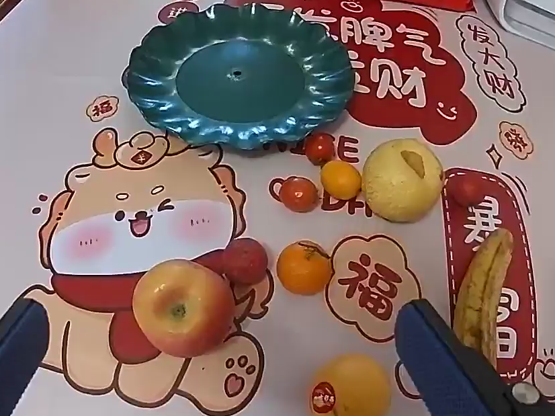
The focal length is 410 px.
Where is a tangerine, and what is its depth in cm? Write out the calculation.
Location: (304, 267)
Opposite edges: (278, 256), (329, 281)
Size in the image = √((329 - 278)² + (281 - 256)²) = 57 px
Actual size ≈ 4.2 cm
Distance from the camera = focal length × actual size / size in the image = 410 × 4.2 / 57 = 30.2 cm
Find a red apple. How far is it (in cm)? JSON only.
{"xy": [183, 307], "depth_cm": 25.1}
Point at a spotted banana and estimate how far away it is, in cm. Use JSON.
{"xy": [484, 292], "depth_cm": 25.5}
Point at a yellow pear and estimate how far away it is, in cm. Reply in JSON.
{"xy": [402, 179], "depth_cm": 29.0}
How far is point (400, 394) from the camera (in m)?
0.25
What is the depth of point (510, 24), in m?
0.50
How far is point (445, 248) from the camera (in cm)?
31.5
